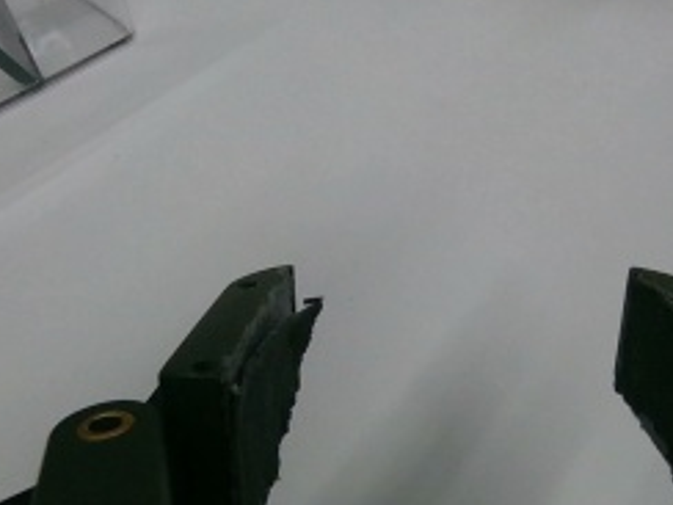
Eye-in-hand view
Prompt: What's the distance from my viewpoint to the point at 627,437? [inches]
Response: 6.3

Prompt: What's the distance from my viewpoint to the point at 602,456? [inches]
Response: 6.2

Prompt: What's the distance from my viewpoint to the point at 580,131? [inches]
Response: 9.0

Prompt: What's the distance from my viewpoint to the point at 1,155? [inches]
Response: 8.6

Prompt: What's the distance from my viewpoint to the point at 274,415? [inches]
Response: 3.4

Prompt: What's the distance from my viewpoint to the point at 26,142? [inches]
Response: 8.7

